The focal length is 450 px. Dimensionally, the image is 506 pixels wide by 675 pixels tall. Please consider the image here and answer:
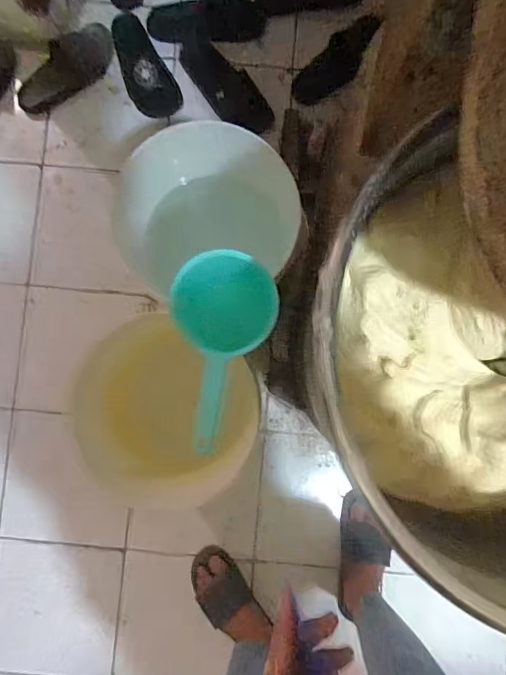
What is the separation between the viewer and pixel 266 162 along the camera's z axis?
726 mm

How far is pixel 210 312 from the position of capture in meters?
0.581

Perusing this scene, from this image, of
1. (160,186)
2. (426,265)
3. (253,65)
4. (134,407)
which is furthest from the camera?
(253,65)

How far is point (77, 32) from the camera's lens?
1022 millimetres

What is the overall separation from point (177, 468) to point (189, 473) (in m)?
0.029

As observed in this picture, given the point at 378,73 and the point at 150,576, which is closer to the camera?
the point at 378,73

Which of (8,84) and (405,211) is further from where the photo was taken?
(8,84)

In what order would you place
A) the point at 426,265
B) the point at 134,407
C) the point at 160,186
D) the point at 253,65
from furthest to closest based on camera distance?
the point at 253,65
the point at 134,407
the point at 160,186
the point at 426,265

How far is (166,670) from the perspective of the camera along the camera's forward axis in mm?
1066

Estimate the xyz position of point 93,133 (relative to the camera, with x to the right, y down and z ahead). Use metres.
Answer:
(-0.372, -0.476, 1.039)

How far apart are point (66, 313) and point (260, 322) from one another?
2.105ft

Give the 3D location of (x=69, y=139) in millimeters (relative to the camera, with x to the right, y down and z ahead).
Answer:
(-426, -459, 1034)

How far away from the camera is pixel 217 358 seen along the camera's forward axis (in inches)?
22.91

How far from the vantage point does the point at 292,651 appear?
0.272 meters

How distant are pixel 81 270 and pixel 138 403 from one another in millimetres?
351

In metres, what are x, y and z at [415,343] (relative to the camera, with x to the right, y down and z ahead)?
(0.200, 0.007, 0.549)

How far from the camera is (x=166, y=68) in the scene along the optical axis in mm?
1052

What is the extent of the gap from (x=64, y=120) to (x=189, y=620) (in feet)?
4.003

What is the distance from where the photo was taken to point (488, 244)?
308mm

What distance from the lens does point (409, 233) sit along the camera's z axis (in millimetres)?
538

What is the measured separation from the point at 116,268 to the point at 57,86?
1.406ft

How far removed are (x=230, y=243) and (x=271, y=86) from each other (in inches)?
20.86

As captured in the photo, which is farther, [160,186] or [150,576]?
[150,576]
